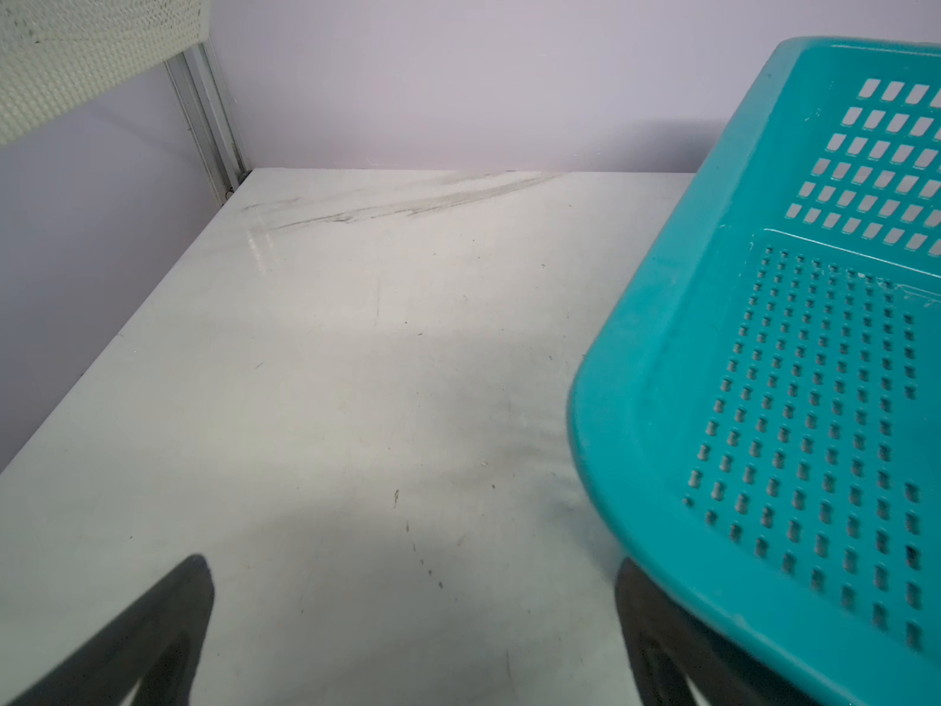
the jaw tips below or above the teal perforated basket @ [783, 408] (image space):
below
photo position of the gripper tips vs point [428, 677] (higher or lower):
higher
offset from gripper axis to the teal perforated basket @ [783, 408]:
right: 18.1 centimeters, down: 2.3 centimeters
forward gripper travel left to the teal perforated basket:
10.1 centimeters
